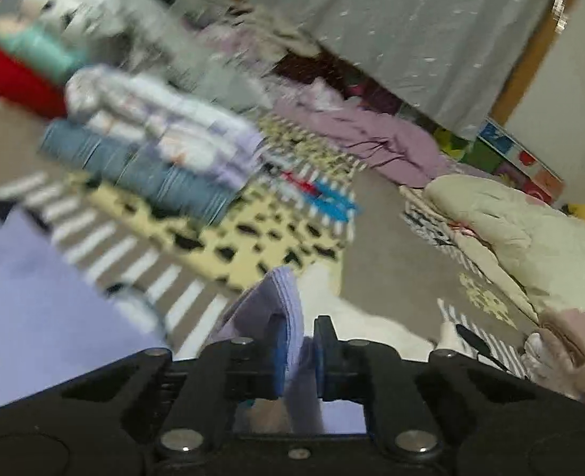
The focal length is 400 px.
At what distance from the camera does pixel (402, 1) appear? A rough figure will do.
1.40 meters
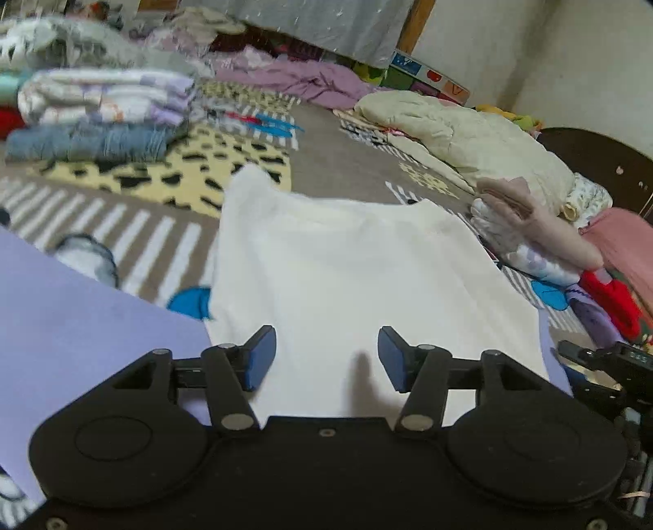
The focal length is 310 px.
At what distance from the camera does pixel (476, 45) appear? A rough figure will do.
1.29 meters
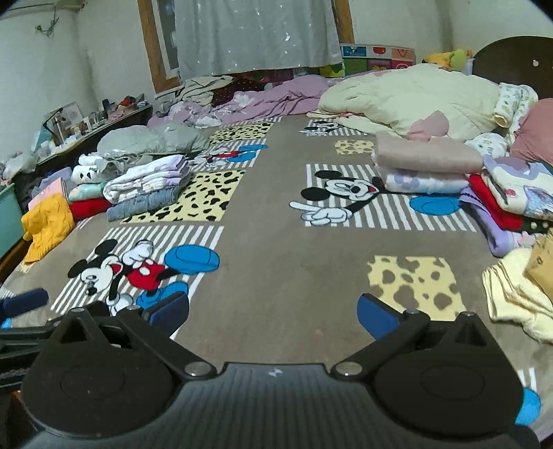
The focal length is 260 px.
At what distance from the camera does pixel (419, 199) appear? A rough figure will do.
0.49 meters
